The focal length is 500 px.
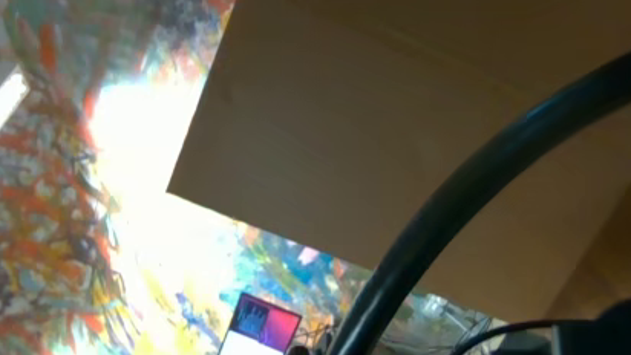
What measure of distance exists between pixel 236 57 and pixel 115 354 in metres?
2.705

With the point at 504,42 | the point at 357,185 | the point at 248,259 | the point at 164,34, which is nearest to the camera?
the point at 504,42

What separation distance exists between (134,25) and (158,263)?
1317mm

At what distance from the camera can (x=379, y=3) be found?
85.3 cm

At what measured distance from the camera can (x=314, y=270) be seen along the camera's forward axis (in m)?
2.791

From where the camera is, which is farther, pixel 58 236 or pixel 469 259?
pixel 58 236

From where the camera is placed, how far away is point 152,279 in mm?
2904

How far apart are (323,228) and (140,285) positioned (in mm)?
2251

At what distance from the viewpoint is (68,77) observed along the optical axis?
267.9 cm

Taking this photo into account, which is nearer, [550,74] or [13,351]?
[550,74]

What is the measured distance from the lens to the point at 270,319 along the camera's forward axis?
2.267 m

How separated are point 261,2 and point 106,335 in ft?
8.978

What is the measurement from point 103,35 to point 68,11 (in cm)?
20.8

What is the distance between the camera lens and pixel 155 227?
2840 mm

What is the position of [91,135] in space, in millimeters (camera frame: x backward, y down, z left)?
(-2746, -227, 1224)

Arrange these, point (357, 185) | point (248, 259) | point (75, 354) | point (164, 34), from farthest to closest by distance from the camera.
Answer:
point (75, 354)
point (248, 259)
point (164, 34)
point (357, 185)

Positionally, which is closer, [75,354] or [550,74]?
[550,74]

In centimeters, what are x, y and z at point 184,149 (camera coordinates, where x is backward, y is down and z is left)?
(-97.7, -5.4, 25.5)

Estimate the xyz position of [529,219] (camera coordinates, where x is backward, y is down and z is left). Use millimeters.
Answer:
(-938, 81, -409)

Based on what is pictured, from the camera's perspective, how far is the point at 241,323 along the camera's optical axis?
2287 millimetres

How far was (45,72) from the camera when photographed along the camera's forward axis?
2675mm

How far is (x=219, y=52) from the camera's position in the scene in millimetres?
904

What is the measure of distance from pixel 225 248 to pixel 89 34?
4.402ft
